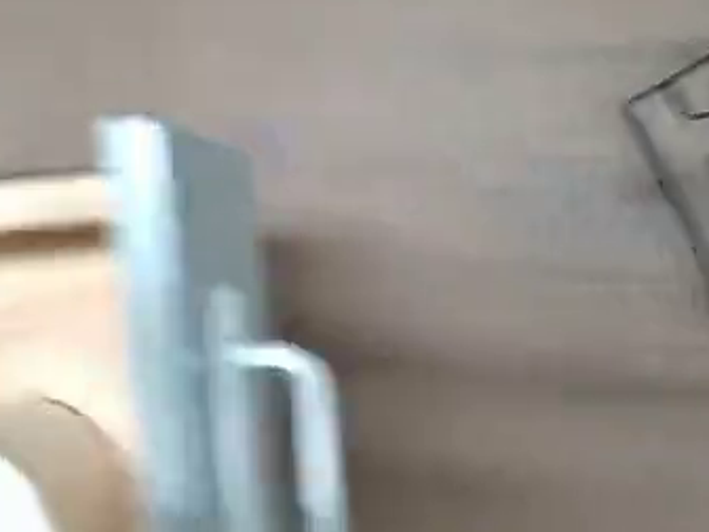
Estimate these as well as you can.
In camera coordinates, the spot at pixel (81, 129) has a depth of 530 millimetres.
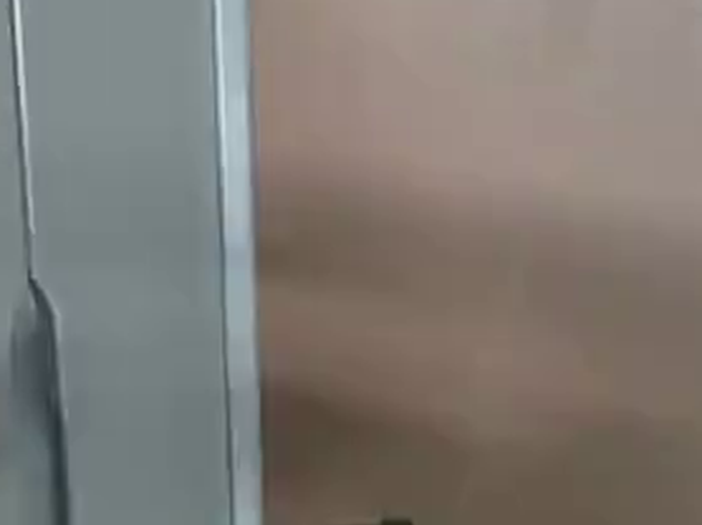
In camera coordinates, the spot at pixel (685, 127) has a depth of 356 millimetres.
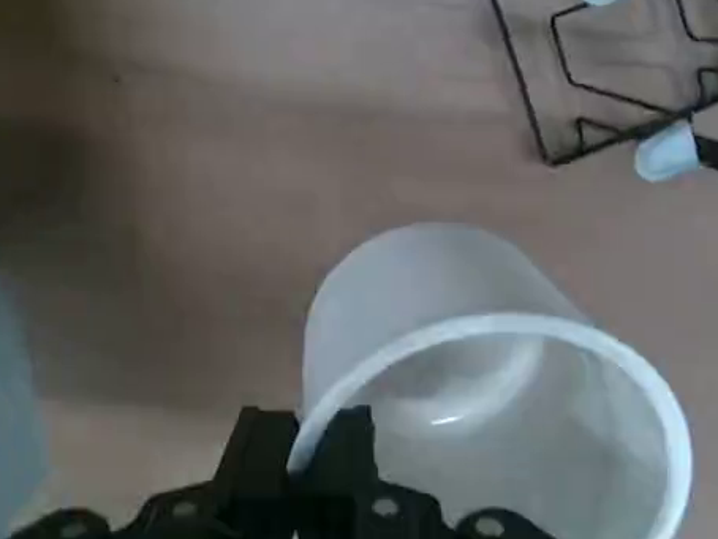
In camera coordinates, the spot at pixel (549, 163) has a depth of 409 millimetres.
